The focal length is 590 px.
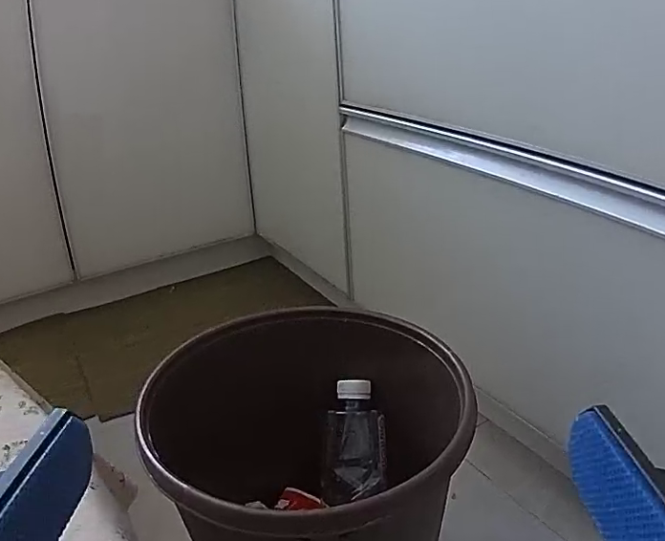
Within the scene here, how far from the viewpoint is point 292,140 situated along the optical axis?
1020 millimetres

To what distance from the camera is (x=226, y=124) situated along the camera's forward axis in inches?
46.28

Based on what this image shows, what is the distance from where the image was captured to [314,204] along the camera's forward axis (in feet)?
3.315

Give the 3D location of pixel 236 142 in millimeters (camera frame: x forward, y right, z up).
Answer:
(1201, -200, 265)

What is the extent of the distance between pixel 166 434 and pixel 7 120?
78.0cm

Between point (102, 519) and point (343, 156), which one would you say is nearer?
point (102, 519)

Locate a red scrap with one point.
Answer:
(298, 498)

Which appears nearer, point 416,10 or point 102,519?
point 102,519

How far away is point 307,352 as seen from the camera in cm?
56.1

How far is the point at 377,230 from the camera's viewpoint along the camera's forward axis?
2.796 feet

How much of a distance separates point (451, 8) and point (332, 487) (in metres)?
0.514

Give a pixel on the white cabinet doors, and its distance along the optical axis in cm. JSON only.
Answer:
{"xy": [134, 125], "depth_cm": 107.8}

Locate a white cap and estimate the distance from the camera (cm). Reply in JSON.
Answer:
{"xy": [353, 391], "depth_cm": 54.2}

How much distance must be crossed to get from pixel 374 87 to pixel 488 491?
54.6cm

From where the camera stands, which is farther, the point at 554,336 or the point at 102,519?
the point at 554,336

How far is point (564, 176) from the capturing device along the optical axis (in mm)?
526

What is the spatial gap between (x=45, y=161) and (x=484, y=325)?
0.834 metres

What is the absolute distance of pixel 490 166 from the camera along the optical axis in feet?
2.005

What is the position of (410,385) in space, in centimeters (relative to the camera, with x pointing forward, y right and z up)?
(51.8, 6.9, -10.3)

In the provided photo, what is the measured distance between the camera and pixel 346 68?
806mm
